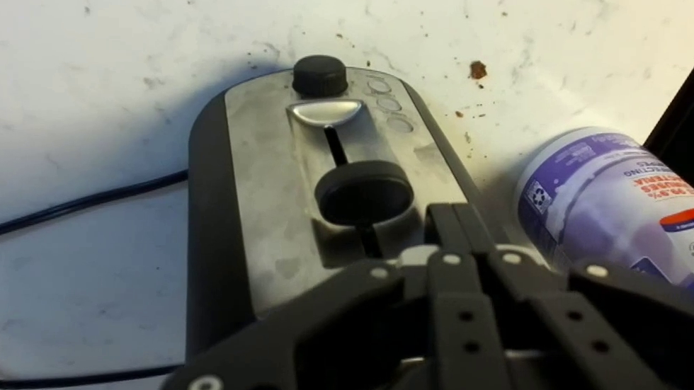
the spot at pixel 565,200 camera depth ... 35 centimeters
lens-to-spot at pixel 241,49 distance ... 30 centimeters
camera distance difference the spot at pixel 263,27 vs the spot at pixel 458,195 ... 7 centimeters
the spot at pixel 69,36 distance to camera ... 27 centimeters
